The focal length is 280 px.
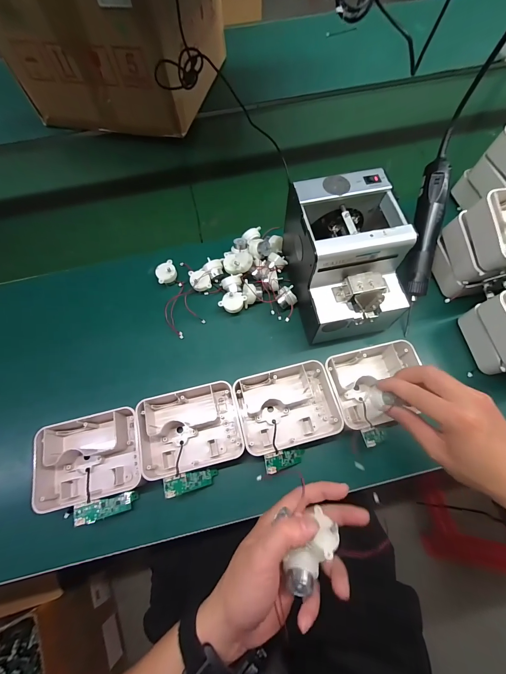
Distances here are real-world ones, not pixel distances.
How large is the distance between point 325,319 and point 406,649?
42.4 centimetres

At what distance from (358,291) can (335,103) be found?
69.0cm

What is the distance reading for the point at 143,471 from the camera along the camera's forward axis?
34.2 cm

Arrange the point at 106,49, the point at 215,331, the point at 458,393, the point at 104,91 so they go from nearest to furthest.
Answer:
the point at 458,393
the point at 215,331
the point at 106,49
the point at 104,91

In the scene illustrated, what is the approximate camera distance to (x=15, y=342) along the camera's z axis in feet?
2.243

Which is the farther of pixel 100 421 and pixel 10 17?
pixel 10 17

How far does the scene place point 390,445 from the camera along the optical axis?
402 millimetres

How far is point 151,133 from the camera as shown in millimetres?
644

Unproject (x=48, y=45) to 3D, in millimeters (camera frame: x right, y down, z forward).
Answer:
(-379, -541, 527)

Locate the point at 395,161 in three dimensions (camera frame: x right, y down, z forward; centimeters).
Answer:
(30.4, -37.4, 60.7)

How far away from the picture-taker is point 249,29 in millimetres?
757

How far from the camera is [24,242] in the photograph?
0.689 metres

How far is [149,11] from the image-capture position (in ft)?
1.510

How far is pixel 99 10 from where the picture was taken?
1.541 feet

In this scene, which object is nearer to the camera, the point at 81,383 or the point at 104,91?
the point at 104,91

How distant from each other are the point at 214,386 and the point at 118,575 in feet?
3.089

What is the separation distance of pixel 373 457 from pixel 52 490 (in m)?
0.435

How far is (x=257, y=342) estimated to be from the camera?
456 millimetres

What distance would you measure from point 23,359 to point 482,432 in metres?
0.915

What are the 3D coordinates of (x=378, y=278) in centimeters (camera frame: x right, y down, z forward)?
(15.9, -7.3, 36.0)

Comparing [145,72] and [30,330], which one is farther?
[30,330]

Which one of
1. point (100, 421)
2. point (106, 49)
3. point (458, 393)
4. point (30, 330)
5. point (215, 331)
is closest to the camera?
point (458, 393)

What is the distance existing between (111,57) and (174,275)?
437 mm
